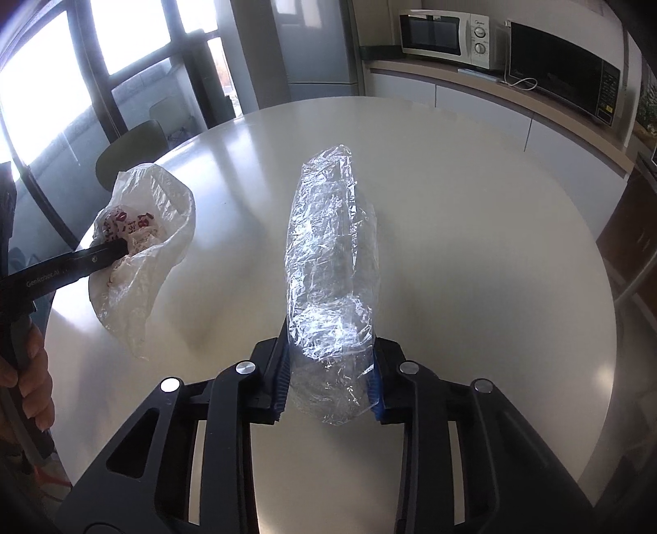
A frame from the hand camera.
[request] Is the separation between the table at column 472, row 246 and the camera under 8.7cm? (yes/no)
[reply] no
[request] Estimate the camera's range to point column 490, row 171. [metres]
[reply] approximately 0.25m
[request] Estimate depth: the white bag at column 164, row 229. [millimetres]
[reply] approximately 169mm
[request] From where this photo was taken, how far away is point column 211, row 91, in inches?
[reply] approximately 58in
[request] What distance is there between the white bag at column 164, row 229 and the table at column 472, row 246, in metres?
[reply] approximately 0.25m
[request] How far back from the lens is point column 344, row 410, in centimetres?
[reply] approximately 9cm
